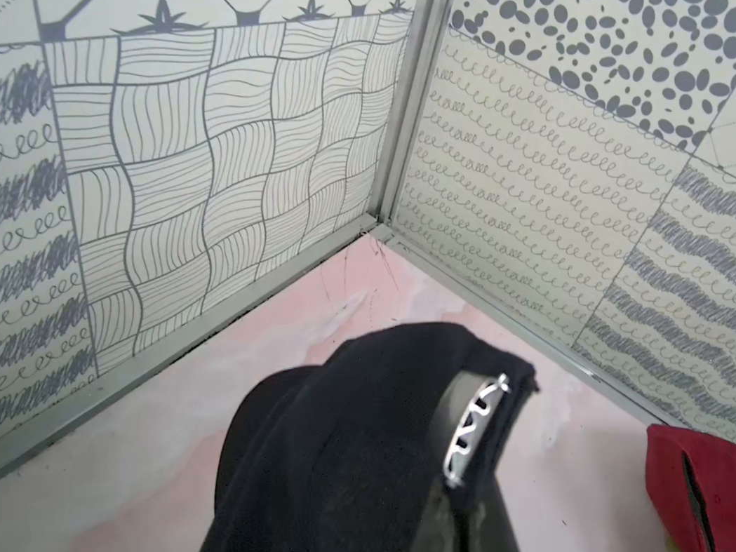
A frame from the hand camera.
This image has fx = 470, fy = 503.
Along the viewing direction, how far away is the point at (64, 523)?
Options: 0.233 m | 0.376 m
0.376 m
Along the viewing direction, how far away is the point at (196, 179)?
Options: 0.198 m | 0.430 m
0.430 m
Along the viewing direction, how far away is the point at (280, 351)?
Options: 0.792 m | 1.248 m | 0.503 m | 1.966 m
0.503 m
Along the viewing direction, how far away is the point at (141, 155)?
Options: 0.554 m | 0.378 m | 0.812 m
0.378 m
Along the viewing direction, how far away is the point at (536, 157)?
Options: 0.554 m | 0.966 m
0.554 m
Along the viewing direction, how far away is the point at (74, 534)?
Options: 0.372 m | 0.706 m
0.372 m
